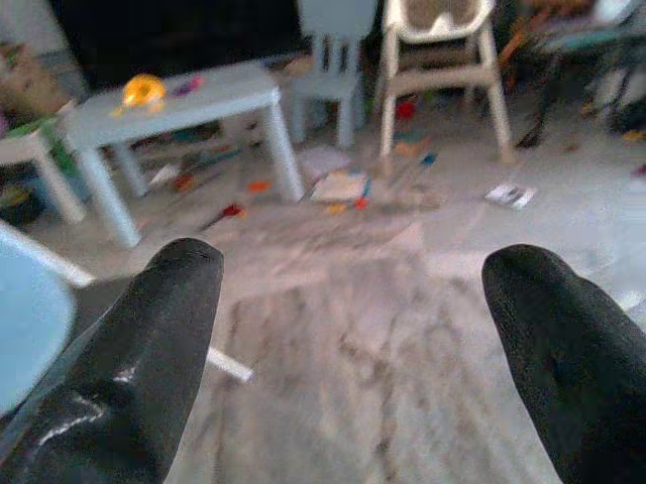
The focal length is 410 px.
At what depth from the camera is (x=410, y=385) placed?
99.6 cm

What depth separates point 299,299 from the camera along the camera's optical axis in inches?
49.91

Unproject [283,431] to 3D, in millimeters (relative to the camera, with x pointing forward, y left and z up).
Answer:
(947, 104, -436)

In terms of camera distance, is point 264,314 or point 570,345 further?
point 264,314

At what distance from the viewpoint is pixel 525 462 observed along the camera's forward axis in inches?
32.89

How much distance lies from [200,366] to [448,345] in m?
1.07

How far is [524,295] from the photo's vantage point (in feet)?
0.28

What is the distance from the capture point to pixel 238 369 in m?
1.04

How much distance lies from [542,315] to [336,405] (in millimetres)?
973

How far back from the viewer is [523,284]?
8.7 cm

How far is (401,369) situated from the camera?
3.384ft

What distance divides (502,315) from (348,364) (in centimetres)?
101.4

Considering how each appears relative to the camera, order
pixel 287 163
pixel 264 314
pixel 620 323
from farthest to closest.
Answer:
1. pixel 287 163
2. pixel 264 314
3. pixel 620 323

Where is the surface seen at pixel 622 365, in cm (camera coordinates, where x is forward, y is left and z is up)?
(6.1, -4.3, -1.8)

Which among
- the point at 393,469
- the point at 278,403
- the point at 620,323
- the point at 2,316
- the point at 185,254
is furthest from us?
the point at 278,403

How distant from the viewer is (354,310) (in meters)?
1.21

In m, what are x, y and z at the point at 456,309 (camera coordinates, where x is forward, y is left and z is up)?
(1.164, -0.363, -0.190)

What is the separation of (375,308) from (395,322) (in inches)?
2.99

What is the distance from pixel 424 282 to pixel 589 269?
49.2 centimetres

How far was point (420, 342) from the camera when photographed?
1.09 m

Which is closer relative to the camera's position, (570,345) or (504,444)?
(570,345)

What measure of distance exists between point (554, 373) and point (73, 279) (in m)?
0.93

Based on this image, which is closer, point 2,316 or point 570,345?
point 570,345
